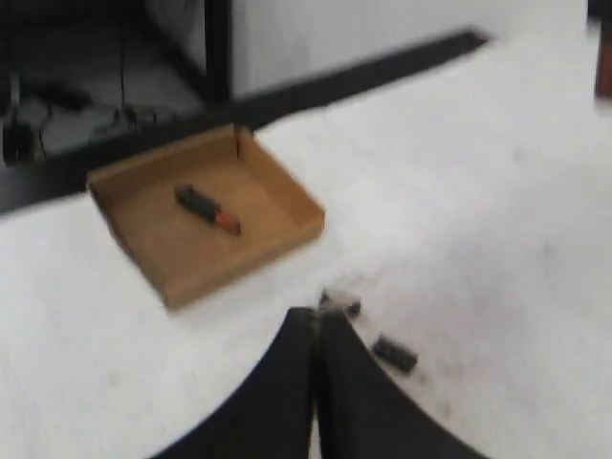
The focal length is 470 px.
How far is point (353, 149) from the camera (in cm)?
54.3
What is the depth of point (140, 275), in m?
0.41
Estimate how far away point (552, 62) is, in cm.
67.3
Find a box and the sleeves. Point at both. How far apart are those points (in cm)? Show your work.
Box: pixel (250, 263), depth: about 39.4 cm
Sleeves: pixel (395, 355), depth: about 36.9 cm
Offset across the image: about 13.5 cm
Depth offset = 39.4 - 36.9 = 2.5 cm
Distance = sqrt(offset across the image^2 + depth offset^2) = sqrt(13.5^2 + 2.5^2) = 13.7 cm
